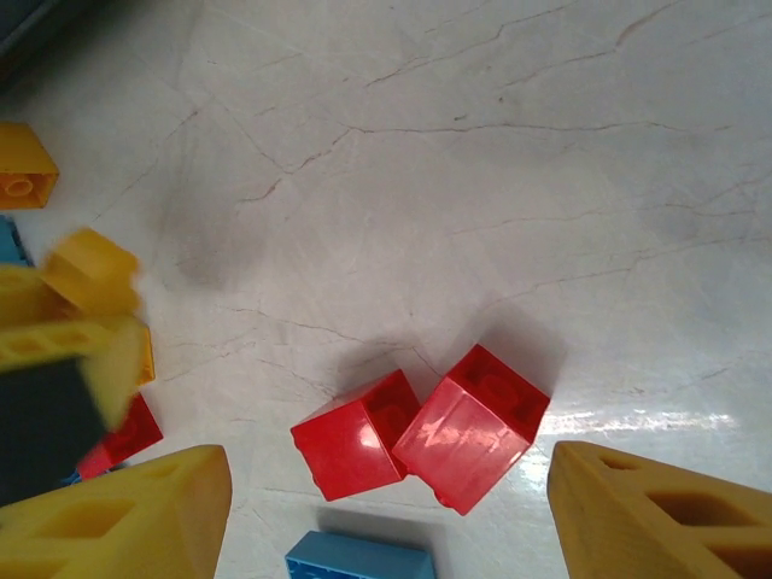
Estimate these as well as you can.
Would a person carrying the red lego at (473, 428) over to the blue lego at (322, 555) have to move it toward the right or the left side of the photo?
Left
Going by the picture alone, is the blue lego at (322, 555) up or down from the red lego at (473, 428)? One word.
Down
